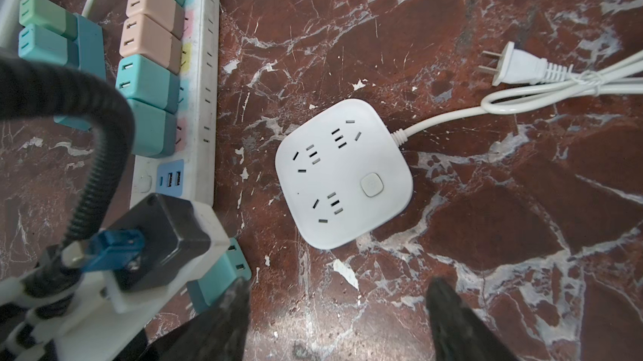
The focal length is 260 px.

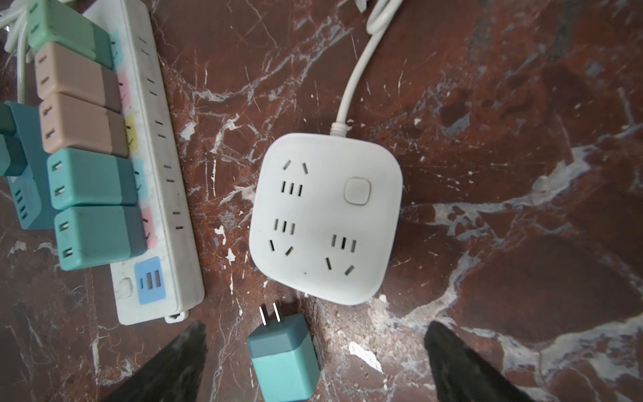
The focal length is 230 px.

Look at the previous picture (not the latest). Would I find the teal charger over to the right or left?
left
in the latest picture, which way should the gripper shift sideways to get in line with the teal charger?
left
